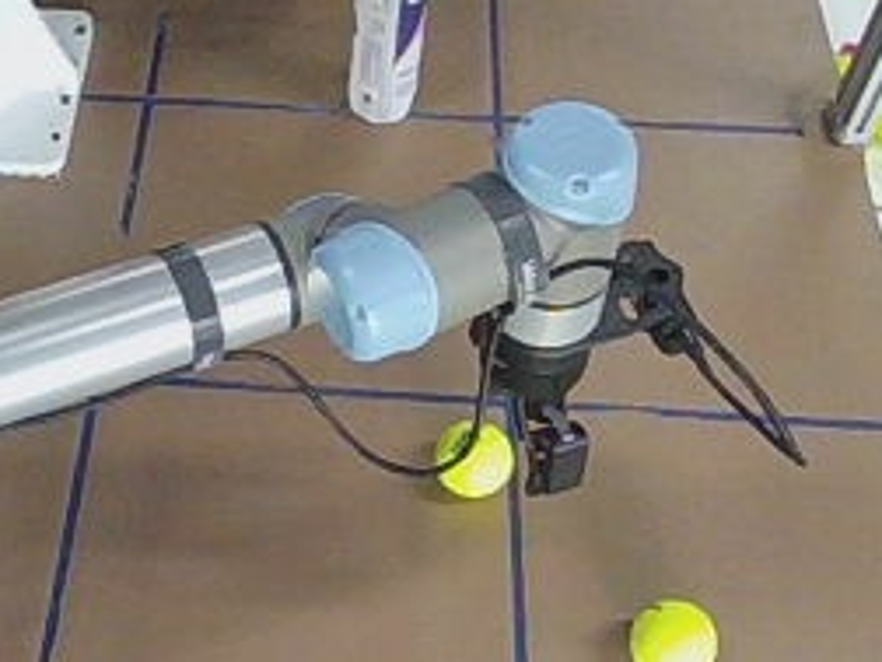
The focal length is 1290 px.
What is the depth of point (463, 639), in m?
1.094
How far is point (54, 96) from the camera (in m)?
1.458
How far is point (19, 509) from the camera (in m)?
1.166
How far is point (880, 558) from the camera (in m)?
1.137
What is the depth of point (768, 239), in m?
1.357
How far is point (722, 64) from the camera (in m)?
1.514
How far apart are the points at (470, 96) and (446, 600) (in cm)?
65.1
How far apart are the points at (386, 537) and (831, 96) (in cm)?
77.1
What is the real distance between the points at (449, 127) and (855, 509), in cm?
59.8
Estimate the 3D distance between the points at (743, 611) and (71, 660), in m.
0.576
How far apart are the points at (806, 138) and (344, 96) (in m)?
0.518
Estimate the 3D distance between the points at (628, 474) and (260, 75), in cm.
64.7
